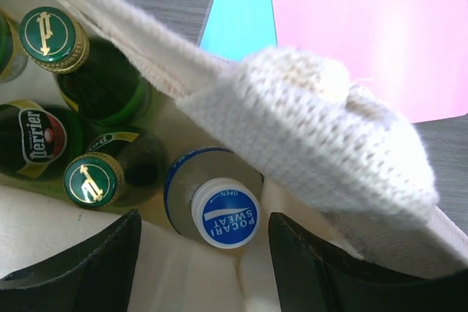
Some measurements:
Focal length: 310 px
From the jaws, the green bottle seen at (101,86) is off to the left as seen in the photo.
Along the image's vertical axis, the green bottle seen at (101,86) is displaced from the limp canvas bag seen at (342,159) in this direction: up.
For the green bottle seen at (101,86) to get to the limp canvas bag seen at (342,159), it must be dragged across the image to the right.
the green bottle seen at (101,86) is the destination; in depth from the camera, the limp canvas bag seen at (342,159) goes farther
